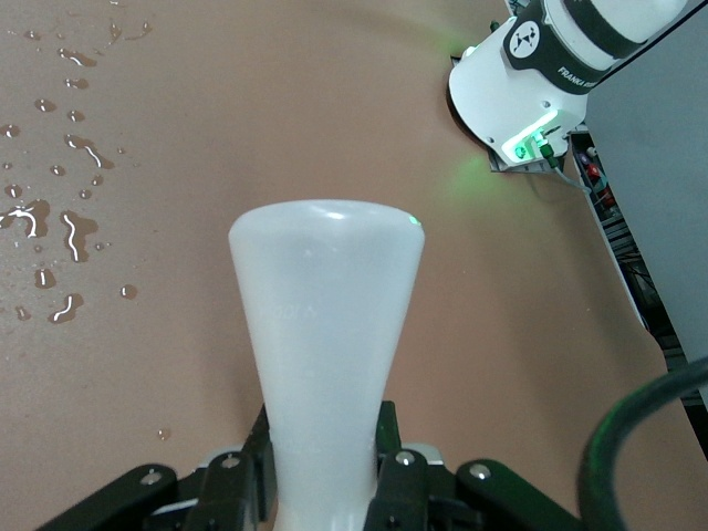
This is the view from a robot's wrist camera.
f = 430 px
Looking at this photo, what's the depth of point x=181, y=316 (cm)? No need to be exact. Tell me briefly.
Point x=181, y=316 sits 32 centimetres from the camera.
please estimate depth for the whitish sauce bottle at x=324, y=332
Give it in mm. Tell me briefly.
Along the camera's viewing axis, the whitish sauce bottle at x=324, y=332 is 122 millimetres out.
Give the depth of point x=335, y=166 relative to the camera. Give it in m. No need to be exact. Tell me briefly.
The distance from the camera to point x=335, y=166 is 0.44 metres.
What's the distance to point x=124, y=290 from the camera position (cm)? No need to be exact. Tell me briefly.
Point x=124, y=290 sits 30 centimetres from the camera.
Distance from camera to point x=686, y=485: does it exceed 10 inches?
yes
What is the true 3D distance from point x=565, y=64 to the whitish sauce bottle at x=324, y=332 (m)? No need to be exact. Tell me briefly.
A string stretched from point x=565, y=64 to the whitish sauce bottle at x=324, y=332 would measure 0.47 metres.
